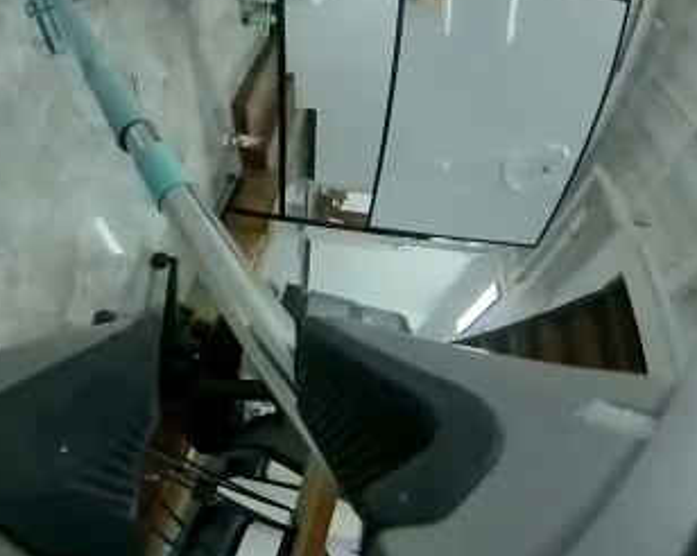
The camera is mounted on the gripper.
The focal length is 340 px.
What's the distance to the point at (351, 73) from the camera position (m)?
2.46 m
Estimate, in the real 3D scene, the distance from the point at (250, 161) to the point at (351, 73). [m]
1.21 m
Of the point at (250, 161) and the point at (489, 220), is the latter farther from the camera?
No
The point at (392, 265) is less than 10 m from camera, true?
Yes
What's the z-distance of the point at (424, 195) from the camera (m)?
1.64 m
